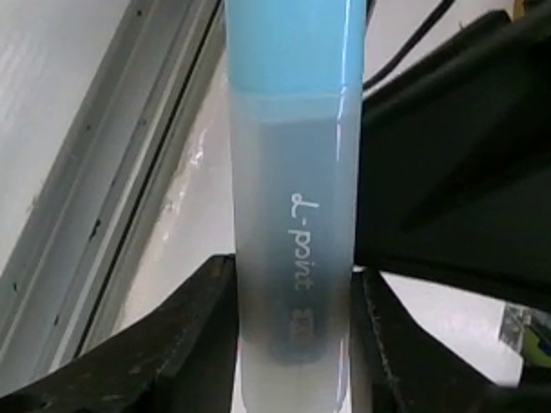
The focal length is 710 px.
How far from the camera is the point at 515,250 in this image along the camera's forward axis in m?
0.142

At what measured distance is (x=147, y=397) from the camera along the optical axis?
77 mm

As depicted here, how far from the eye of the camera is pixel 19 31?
0.321 meters

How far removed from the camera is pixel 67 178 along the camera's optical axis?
347mm

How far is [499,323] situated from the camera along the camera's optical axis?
0.780 meters

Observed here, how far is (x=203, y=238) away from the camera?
1.338 feet

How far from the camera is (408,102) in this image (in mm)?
140

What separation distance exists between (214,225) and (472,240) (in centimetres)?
28.0

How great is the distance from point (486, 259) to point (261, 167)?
5.1 centimetres

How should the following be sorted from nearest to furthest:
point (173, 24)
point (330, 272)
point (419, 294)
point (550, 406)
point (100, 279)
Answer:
point (550, 406)
point (330, 272)
point (100, 279)
point (173, 24)
point (419, 294)

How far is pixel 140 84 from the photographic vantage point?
14.94 inches

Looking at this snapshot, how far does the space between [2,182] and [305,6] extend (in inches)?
9.39

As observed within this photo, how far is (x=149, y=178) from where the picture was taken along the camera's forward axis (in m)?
0.391

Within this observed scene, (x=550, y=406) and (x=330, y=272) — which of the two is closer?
(x=550, y=406)

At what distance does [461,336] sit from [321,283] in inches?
23.55

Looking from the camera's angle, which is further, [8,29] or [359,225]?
[8,29]

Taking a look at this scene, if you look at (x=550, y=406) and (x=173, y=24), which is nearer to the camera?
(x=550, y=406)

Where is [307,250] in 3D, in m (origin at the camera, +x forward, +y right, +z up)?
(0.141, 0.006, -0.009)

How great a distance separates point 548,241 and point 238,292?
6.3cm

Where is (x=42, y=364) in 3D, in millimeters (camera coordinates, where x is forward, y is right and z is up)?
(338, -108, -74)

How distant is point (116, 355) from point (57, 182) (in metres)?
0.264

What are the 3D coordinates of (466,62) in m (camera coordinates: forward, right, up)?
(0.135, 0.037, 0.028)

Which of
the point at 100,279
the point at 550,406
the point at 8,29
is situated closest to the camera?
the point at 550,406
